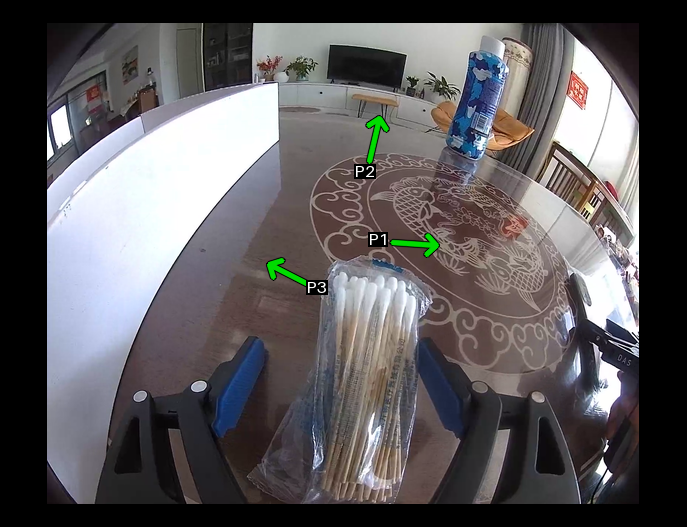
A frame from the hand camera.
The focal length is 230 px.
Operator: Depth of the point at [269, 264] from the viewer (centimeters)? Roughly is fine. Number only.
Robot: 16
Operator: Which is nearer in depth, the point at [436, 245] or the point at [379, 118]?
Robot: point at [436, 245]
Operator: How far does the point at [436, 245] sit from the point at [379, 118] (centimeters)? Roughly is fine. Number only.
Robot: 272
